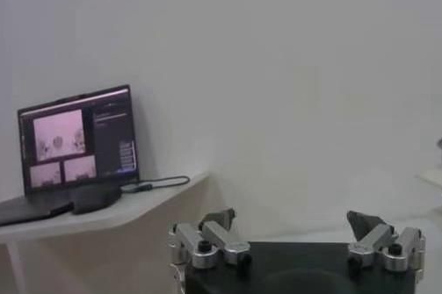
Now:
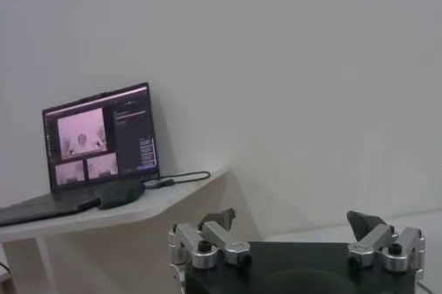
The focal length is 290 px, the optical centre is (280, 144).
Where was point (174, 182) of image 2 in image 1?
[152, 187]
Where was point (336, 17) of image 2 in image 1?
[319, 27]
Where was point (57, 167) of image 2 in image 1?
[32, 169]
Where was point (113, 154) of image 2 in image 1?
[92, 157]
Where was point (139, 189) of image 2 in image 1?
[115, 193]
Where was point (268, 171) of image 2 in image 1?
[249, 177]
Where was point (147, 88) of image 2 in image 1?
[128, 90]
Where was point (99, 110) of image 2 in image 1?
[78, 111]
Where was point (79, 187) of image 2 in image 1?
[54, 190]
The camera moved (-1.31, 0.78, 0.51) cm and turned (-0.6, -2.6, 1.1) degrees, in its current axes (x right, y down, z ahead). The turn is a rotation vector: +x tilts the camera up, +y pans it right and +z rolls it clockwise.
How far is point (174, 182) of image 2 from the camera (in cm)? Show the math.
Match in image 1: (152, 187)
Lens distortion: small
Without the rotation = (152, 187) rotated by (0.6, 2.6, -1.1) degrees = (168, 185)
Parallax in x = 168 - 174 = -6 px, too small to triangulate
Estimated depth: about 61.6 cm
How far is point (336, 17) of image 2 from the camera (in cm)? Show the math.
Match in image 1: (319, 27)
Lens distortion: small
Without the rotation = (319, 27) rotated by (0.6, 2.6, -1.1) degrees = (330, 22)
Parallax in x = 330 - 336 = -6 px, too small to triangulate
Estimated depth: about 67.1 cm
